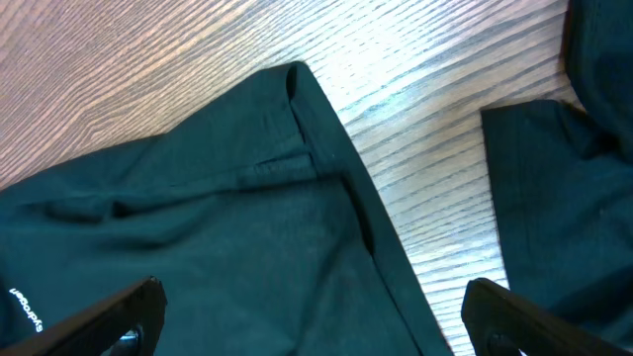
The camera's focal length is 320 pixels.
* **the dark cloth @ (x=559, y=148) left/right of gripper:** right
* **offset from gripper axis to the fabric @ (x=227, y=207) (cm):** left 7.1; down 6.0
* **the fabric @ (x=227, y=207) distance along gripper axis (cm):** 15.6
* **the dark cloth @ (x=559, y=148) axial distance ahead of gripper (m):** 0.106
